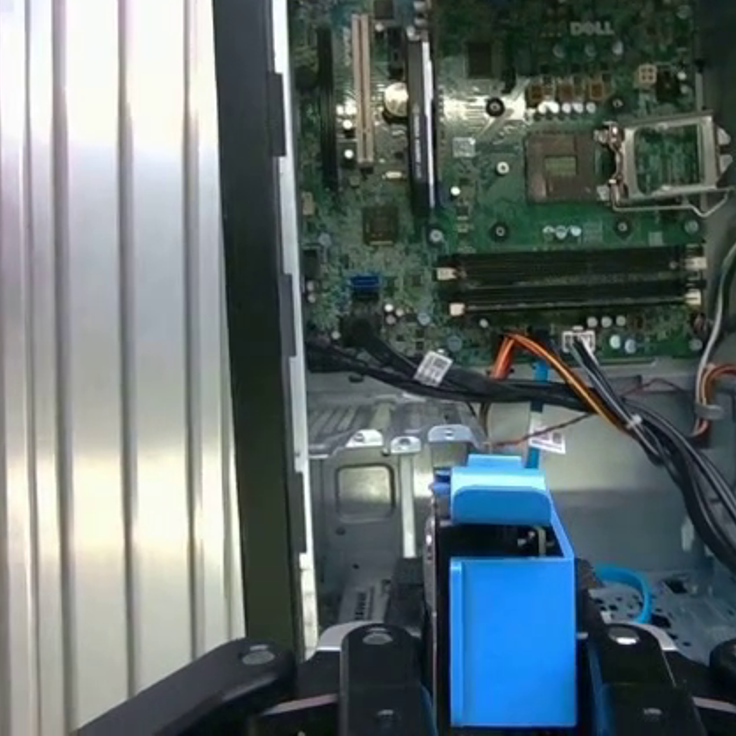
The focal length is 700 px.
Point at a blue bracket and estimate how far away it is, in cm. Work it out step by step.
Position in the image: (511, 604)
Endpoints: (449, 591), (574, 591)
Apparent span = 574 - 449 = 125 px
True span ≈ 2.1 cm
Distance = focal length · true span / apparent span = 700 · 2.1 / 125 = 11.8 cm
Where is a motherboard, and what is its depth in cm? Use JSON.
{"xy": [511, 162], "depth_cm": 42.7}
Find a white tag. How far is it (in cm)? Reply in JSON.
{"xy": [434, 367], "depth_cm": 35.2}
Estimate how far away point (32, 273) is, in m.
0.43
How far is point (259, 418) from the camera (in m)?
0.26
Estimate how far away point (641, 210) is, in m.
0.42
